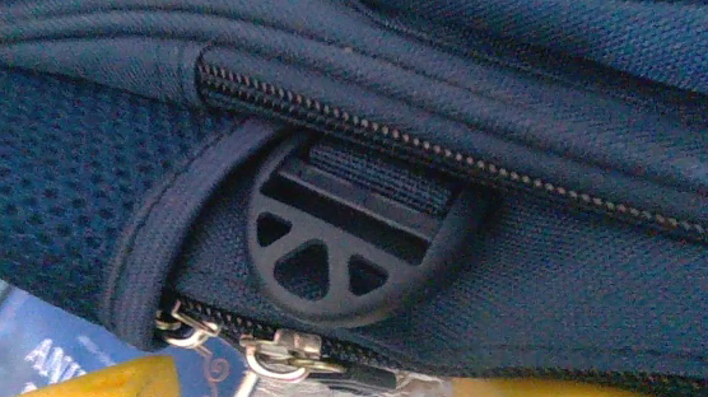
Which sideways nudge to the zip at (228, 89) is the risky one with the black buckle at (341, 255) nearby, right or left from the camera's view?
right

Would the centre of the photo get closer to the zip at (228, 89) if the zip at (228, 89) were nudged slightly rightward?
yes

